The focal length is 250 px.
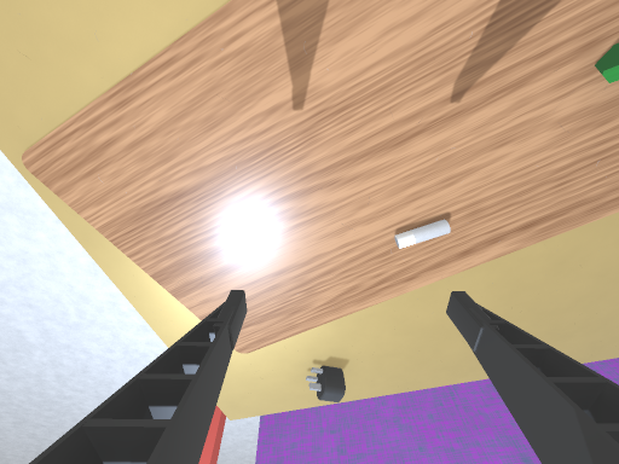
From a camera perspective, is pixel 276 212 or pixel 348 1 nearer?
pixel 348 1

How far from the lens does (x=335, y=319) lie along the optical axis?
319 mm

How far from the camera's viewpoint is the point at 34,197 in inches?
39.83

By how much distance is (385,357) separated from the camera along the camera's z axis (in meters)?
0.371

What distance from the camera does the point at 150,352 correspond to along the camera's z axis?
155.5 cm

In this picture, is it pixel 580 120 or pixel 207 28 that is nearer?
pixel 207 28

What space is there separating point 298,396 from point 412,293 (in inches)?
10.77

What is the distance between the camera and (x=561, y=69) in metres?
0.187

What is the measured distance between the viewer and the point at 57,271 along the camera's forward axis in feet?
3.951

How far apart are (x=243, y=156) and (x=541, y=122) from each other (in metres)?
0.247

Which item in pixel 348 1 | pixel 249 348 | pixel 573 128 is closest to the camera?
pixel 348 1

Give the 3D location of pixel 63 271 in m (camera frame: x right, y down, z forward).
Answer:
(-1.189, 0.190, 1.206)

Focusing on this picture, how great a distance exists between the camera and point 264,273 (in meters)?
0.274

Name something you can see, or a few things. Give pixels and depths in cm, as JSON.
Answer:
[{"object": "battery", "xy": [422, 233], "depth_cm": 24.2}, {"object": "charger", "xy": [328, 383], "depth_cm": 34.4}]

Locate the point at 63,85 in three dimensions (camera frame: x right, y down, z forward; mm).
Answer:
(-176, -105, 179)

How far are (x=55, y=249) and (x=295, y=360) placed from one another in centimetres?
138.7

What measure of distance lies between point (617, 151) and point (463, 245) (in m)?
0.146

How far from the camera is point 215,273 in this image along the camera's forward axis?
27.1 centimetres
